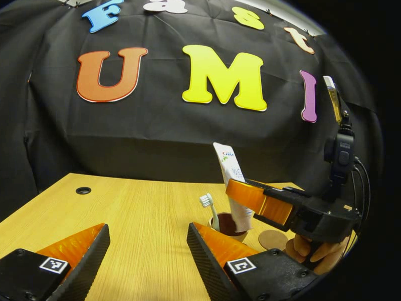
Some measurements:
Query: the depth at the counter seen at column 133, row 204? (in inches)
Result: About 14.8 in
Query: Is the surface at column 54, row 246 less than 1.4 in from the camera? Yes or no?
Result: No
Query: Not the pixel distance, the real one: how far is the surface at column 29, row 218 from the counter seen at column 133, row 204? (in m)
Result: About 0.293 m
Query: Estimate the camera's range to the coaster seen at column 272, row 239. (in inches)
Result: About 12.0 in
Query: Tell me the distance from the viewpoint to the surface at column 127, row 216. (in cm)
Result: About 31.9 cm
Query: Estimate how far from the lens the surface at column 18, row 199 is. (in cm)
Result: About 30.5 cm
